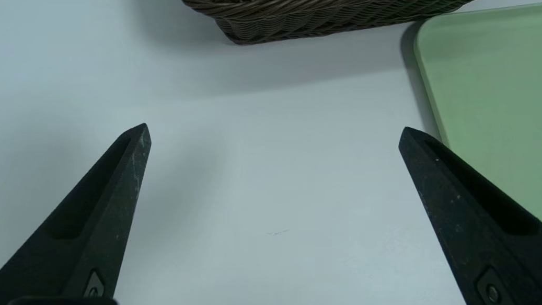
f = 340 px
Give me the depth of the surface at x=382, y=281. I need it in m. 0.267 meters.
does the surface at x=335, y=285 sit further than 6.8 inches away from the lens Yes.
